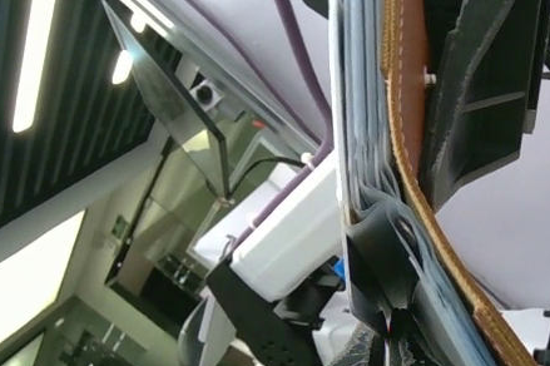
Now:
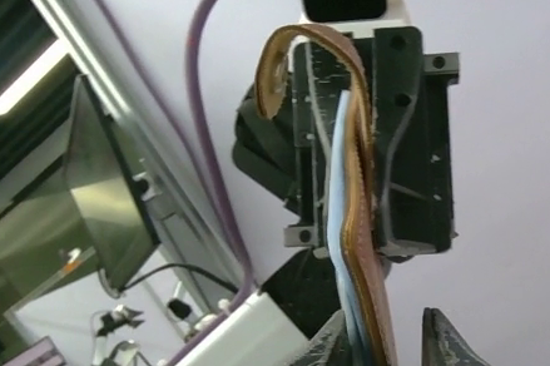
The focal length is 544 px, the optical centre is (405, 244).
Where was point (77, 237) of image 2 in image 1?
hidden
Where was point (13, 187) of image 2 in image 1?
[158, 142]
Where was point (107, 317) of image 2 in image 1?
hidden
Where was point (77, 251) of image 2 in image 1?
hidden
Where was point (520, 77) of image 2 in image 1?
out of view
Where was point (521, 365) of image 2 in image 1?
out of view
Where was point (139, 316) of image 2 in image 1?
hidden
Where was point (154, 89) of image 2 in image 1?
out of view
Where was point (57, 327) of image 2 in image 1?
hidden
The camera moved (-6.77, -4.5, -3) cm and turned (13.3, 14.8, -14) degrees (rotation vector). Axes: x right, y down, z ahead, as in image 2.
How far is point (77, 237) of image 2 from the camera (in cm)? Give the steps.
Same point in image 1: hidden, so can't triangulate
Estimated depth ≈ 381.4 cm
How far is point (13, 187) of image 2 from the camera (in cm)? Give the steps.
Same point in image 1: (158, 142)
Lens distortion: too large to triangulate
Estimated depth ≈ 393.3 cm
